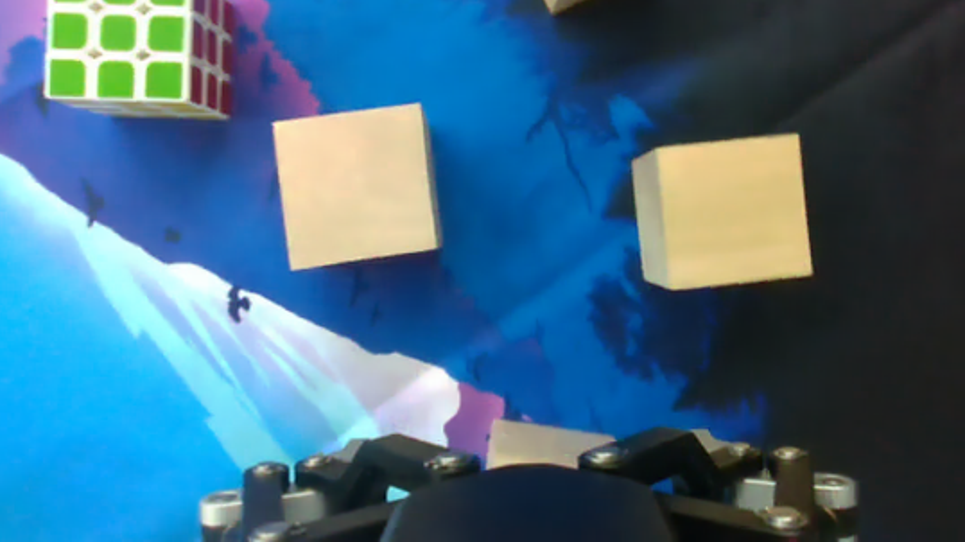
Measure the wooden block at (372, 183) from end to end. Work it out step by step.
Actual size: about 5.8 cm
Opposite edges: (282, 196), (431, 175)
Size in pixels = sqrt((431 - 282)^2 + (196 - 175)^2) = 150 px
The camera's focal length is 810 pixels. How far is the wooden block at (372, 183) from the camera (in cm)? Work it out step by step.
Distance from the camera = focal length * actual size / size in pixels = 810 * 5.8 / 150 = 31.3 cm
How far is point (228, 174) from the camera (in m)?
0.37
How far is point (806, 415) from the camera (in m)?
0.39
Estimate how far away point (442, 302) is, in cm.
37.9
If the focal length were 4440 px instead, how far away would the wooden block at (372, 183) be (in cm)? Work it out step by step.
Distance from the camera = focal length * actual size / size in pixels = 4440 * 5.8 / 150 = 171.7 cm
